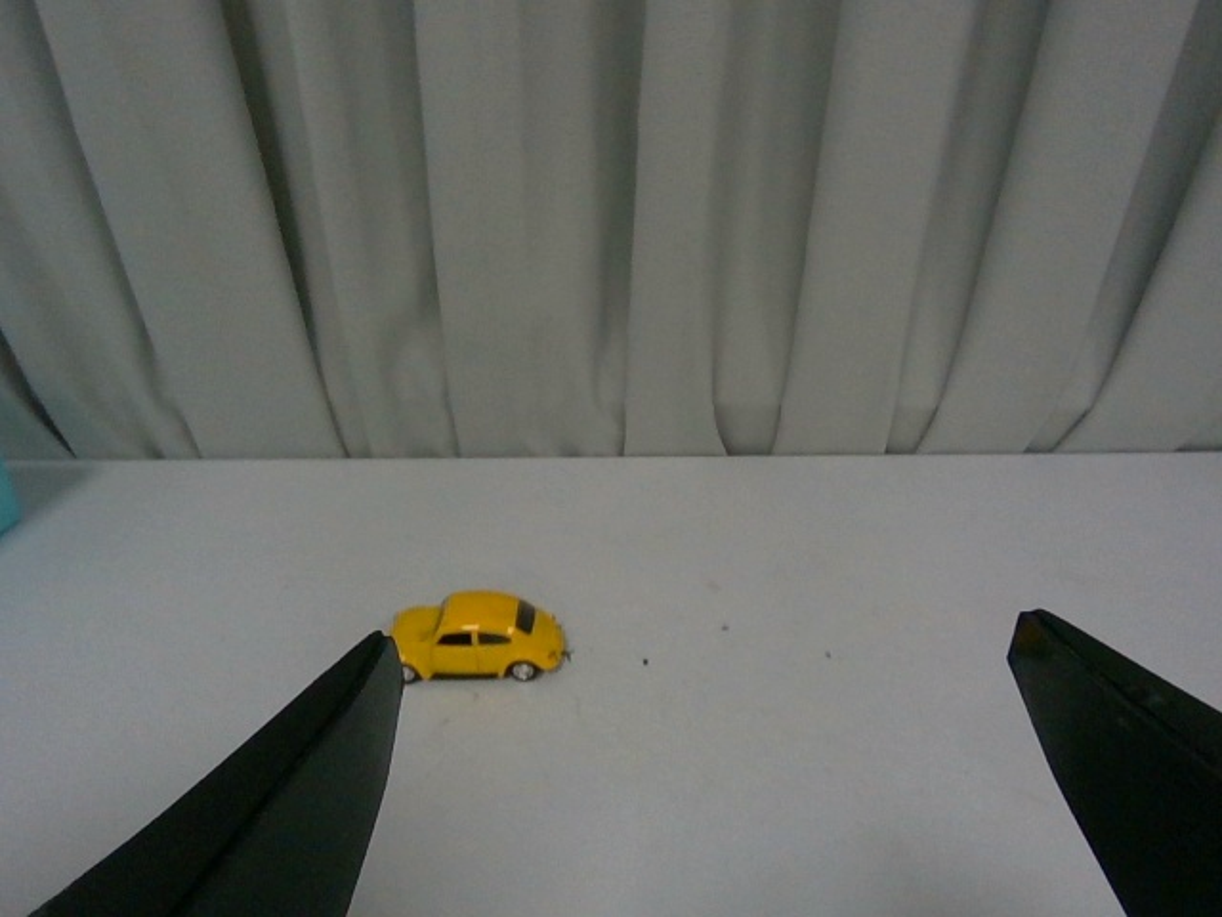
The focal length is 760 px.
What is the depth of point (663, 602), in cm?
50.8
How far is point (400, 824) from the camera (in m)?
0.37
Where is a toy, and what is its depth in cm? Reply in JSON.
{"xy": [493, 635], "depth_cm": 41.8}
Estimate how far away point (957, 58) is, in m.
0.49
